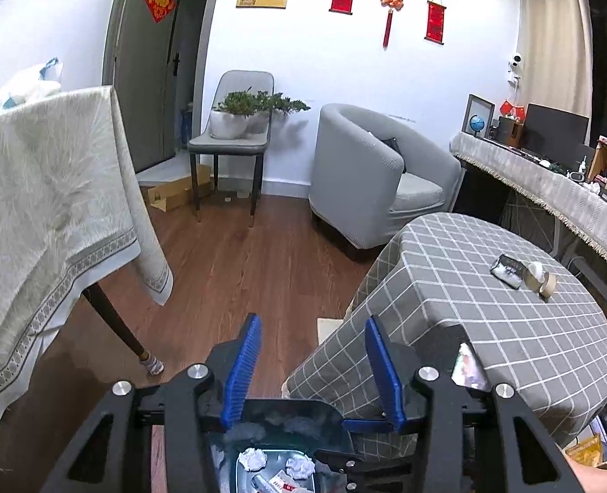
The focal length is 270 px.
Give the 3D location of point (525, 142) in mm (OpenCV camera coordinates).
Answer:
(1567, -758, 1338)

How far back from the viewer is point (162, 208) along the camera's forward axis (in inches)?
57.79

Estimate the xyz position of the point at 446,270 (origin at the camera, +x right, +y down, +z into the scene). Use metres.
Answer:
(0.197, 0.033, 0.337)

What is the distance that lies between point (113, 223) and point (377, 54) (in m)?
1.705

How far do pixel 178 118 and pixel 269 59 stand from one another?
1474 millimetres

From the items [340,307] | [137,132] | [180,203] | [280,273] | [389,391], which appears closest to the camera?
[389,391]

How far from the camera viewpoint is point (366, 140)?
39.42 inches

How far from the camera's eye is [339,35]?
4.192ft

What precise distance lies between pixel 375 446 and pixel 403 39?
6.473 feet

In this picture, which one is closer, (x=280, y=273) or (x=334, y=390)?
(x=334, y=390)

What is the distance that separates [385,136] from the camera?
4.896ft

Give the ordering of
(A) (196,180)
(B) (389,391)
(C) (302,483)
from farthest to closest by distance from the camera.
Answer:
(A) (196,180) > (C) (302,483) > (B) (389,391)

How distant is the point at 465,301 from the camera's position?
28.4 cm

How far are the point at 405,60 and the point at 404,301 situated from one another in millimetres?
1711

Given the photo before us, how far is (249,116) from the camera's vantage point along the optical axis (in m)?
1.299

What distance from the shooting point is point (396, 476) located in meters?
0.132

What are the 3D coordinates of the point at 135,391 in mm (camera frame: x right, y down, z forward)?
(-55, 46, 66)

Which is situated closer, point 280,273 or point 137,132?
point 280,273

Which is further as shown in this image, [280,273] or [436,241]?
[280,273]

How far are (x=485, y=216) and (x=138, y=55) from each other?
3.000m

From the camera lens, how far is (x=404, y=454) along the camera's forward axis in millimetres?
272

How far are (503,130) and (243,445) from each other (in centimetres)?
221.3

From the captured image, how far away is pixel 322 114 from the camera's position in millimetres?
1205
